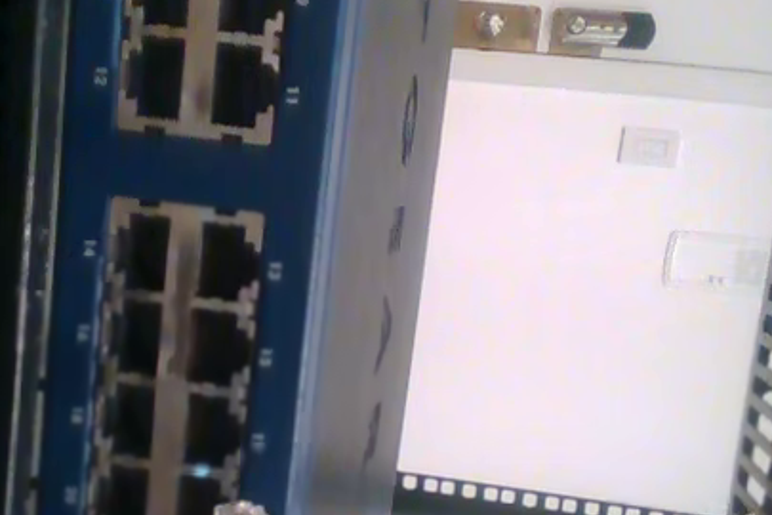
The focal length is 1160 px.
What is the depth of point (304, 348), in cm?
18.8
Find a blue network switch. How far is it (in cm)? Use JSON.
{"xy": [260, 65], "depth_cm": 18.2}
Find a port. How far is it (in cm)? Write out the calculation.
Pixel: (229, 258)
Edges: (227, 300), (232, 224)
Size in pixels = sqrt((232 - 227)^2 + (300 - 224)^2) = 76 px
True size ≈ 1.2 cm
Depth = focal length * true size / size in pixels = 1160 * 1.2 / 76 = 18.3 cm
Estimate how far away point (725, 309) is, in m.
3.115
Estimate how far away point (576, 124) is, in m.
3.106
